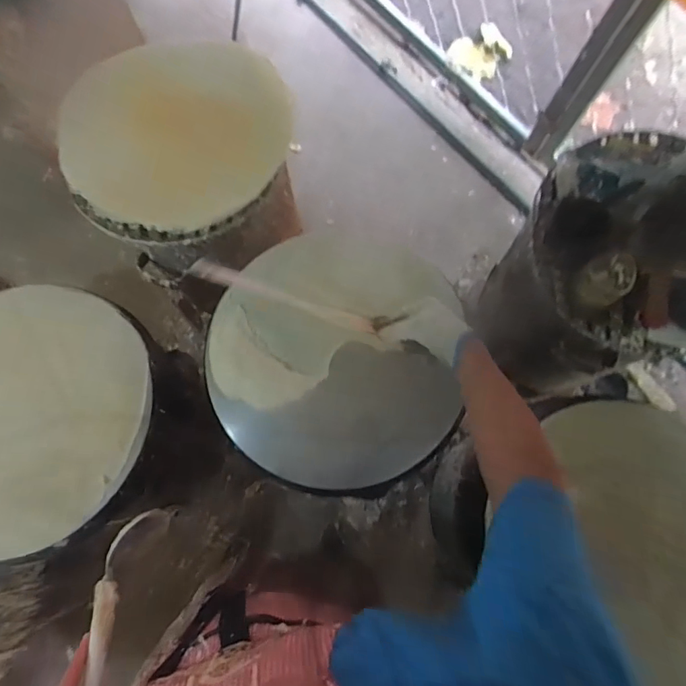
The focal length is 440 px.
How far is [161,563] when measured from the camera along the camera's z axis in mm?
1342

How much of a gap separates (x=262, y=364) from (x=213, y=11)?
2.290m

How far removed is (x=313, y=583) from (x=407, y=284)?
49.0cm

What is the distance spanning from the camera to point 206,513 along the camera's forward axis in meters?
1.364

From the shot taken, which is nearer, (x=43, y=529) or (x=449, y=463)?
(x=43, y=529)

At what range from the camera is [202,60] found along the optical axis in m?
0.876

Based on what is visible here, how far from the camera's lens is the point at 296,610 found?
0.559 metres

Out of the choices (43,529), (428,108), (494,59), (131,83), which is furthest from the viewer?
(494,59)

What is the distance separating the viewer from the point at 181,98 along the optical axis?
0.904 metres

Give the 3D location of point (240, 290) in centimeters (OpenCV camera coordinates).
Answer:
(-15.9, -8.2, 69.1)

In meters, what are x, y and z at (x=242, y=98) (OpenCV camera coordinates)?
(-0.206, -0.504, 0.916)

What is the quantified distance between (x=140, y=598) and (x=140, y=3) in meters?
2.560

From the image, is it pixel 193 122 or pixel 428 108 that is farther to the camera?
pixel 428 108

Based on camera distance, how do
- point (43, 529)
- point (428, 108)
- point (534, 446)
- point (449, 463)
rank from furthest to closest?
1. point (428, 108)
2. point (449, 463)
3. point (43, 529)
4. point (534, 446)

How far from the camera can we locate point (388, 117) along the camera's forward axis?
1.876m

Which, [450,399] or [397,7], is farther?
[397,7]

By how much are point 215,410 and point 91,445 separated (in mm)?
179

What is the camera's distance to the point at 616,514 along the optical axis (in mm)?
672

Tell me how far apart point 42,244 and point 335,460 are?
1.620 m

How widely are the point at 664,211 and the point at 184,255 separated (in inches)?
34.46

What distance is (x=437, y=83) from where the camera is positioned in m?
1.945

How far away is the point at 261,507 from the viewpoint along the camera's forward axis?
138.5cm

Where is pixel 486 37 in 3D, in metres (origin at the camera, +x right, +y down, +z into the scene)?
(0.668, -1.418, 2.060)
